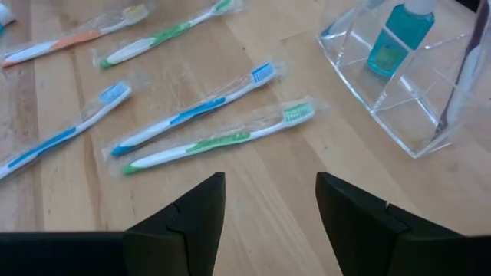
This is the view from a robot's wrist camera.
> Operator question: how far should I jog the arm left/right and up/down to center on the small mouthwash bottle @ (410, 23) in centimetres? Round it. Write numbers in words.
Right by thirteen centimetres, then up by eight centimetres
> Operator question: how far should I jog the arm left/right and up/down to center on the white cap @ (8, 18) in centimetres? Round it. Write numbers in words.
Left by thirty-three centimetres, then up by nine centimetres
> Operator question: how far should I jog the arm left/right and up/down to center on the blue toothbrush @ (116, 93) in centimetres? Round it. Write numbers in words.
Left by fourteen centimetres, then up by one centimetre
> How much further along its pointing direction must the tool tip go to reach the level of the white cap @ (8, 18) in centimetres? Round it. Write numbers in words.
Twenty-seven centimetres
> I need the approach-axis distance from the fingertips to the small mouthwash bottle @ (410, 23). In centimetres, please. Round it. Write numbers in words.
Fourteen centimetres
